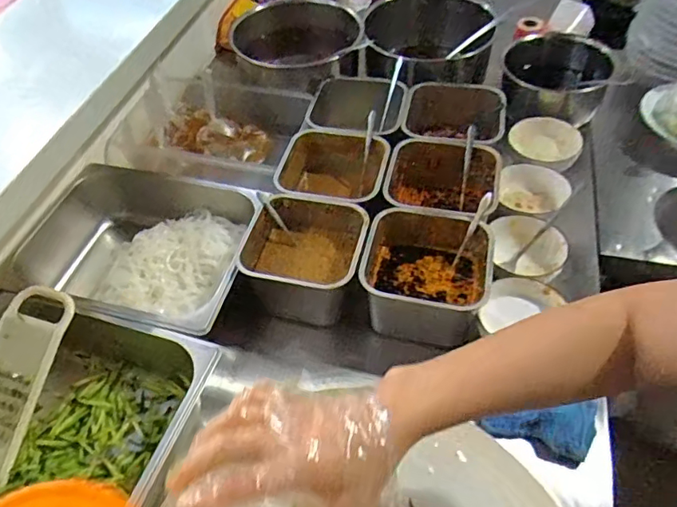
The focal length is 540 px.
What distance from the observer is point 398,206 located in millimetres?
763

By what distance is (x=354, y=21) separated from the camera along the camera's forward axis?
1135mm

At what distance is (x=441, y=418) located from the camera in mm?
392

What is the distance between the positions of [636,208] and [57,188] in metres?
0.95

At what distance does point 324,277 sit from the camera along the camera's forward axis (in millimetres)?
764

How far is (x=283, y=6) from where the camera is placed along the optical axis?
110.3 cm

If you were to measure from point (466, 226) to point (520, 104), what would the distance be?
1.209 ft

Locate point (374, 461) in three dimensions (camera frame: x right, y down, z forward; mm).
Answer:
(24, 139, 365)

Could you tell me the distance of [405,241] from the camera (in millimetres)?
789

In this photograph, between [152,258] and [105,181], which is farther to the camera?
[105,181]

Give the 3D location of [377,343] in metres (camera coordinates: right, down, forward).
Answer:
(0.054, 0.128, 0.778)

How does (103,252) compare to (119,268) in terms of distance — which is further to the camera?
(103,252)

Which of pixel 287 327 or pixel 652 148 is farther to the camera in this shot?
pixel 652 148

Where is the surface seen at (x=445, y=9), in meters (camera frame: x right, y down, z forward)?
(0.223, -0.516, 1.160)

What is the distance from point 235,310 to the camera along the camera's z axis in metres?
0.76

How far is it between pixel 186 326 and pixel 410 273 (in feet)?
1.02

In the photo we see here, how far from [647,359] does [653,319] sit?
0.03 m

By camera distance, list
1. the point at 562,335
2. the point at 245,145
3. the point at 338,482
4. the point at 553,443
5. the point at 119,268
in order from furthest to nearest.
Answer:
the point at 245,145 > the point at 119,268 > the point at 553,443 > the point at 562,335 > the point at 338,482

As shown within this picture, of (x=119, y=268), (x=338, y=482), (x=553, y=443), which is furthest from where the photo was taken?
(x=119, y=268)

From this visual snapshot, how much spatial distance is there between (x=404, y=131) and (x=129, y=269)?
0.48 m

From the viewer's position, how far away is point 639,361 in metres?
0.40

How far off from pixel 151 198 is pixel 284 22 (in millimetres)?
518

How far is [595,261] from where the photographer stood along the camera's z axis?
0.84m
